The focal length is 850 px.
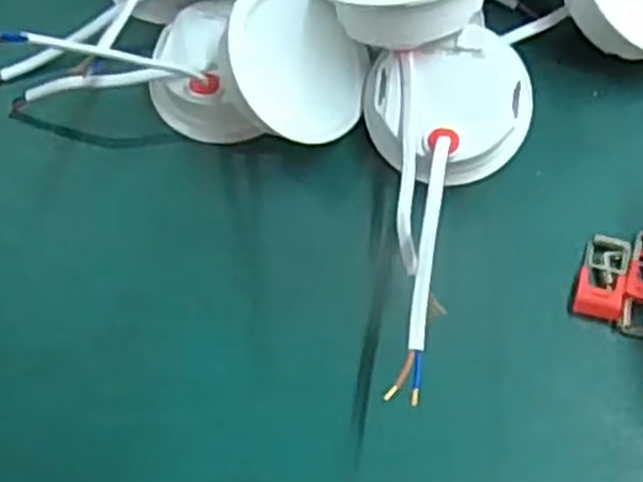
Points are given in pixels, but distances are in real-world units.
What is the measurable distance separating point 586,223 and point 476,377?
0.085 meters

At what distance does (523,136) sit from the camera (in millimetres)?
370

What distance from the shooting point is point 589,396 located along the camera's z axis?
328mm

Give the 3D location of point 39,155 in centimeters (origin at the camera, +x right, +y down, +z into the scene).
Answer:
(-13.0, -3.9, 39.8)

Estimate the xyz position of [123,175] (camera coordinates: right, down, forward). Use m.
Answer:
(-0.090, -0.030, 0.392)

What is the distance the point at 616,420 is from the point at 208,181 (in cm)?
20.0

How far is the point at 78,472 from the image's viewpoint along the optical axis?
0.333 m

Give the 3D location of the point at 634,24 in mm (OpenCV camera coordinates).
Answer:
(137, -95, 368)

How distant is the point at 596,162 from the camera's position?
0.374m

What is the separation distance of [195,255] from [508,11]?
0.624 ft

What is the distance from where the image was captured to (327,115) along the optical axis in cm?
36.9

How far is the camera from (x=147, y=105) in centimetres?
40.0

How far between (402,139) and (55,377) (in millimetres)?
174

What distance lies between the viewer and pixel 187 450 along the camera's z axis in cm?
33.6

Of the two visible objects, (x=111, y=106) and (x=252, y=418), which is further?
(x=111, y=106)

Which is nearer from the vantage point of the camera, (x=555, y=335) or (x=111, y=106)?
(x=555, y=335)

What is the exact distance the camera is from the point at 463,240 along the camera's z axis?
0.362 meters

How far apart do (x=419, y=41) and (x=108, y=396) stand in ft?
0.633

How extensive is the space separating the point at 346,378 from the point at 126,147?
0.494ft

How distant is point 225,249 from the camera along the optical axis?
1.218ft

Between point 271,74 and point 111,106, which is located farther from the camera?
point 111,106
